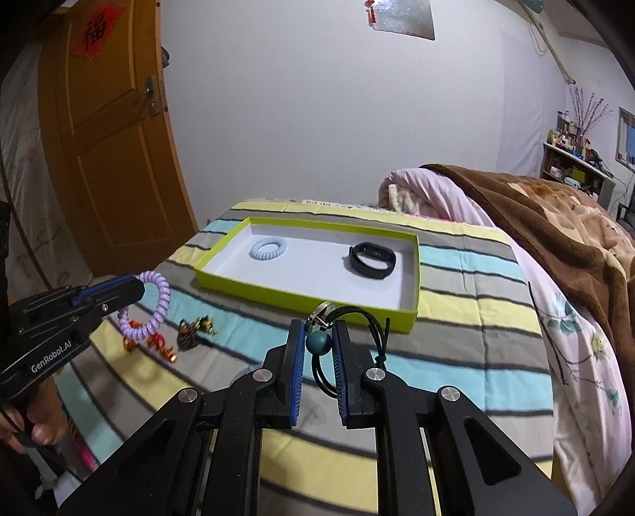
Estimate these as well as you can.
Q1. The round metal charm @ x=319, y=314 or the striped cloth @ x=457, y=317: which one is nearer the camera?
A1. I'd say the round metal charm.

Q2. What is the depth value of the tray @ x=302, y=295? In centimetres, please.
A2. Its depth is about 24.9 centimetres.

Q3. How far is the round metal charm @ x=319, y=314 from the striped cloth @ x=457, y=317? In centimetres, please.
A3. Estimated: 20.2 centimetres.

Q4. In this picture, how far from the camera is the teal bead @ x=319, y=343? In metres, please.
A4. Roughly 0.108 metres.

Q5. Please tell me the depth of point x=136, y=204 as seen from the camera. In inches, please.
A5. Somewhere near 37.2 inches.

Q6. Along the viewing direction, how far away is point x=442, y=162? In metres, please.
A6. 1.312 metres from the camera.

